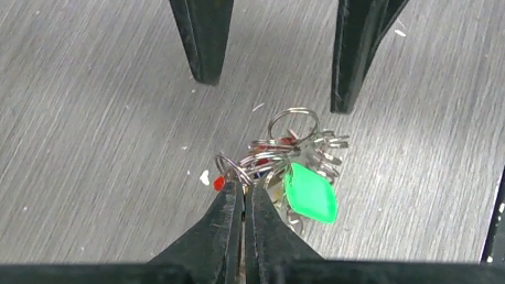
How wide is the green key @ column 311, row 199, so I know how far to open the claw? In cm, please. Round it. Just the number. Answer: 2
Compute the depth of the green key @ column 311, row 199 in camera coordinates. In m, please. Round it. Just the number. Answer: 0.18
